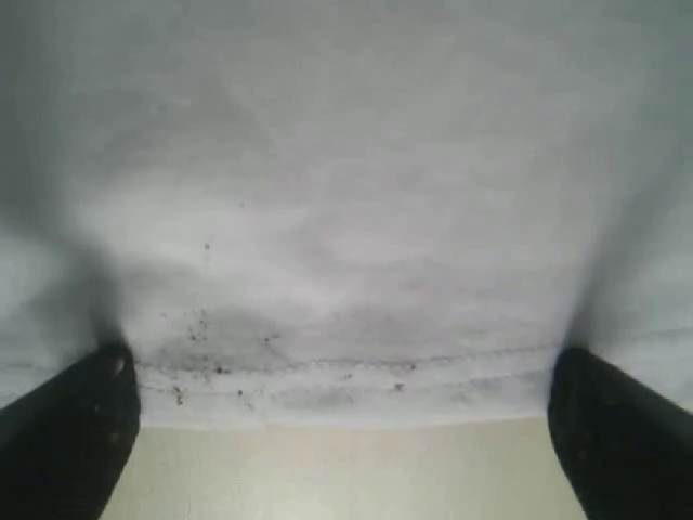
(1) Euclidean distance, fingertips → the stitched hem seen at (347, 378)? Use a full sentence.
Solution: Measured from the fingertips, the stitched hem seen at (347, 378) is 0.4 centimetres away.
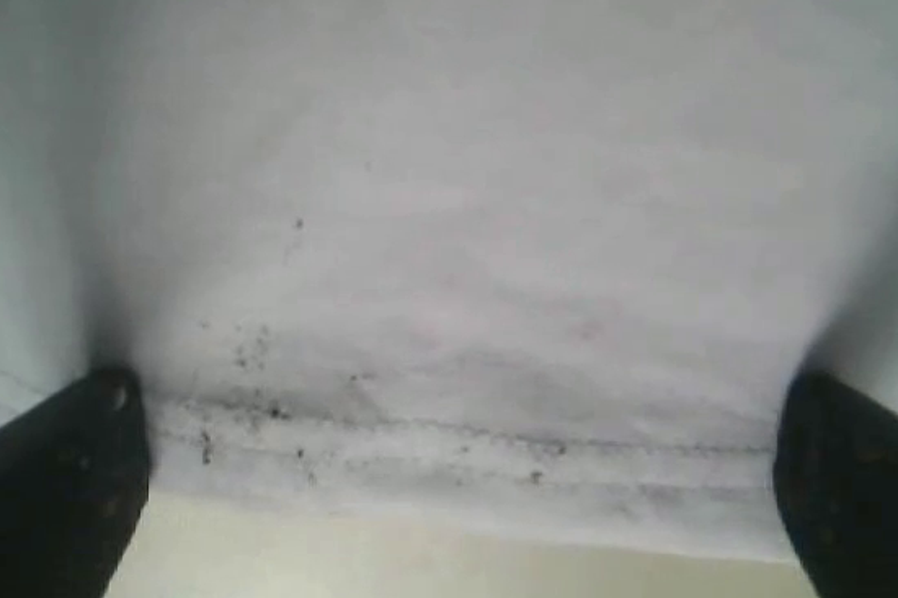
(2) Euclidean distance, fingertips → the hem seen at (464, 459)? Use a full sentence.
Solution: Measured from the fingertips, the hem seen at (464, 459) is 0.6 centimetres away.
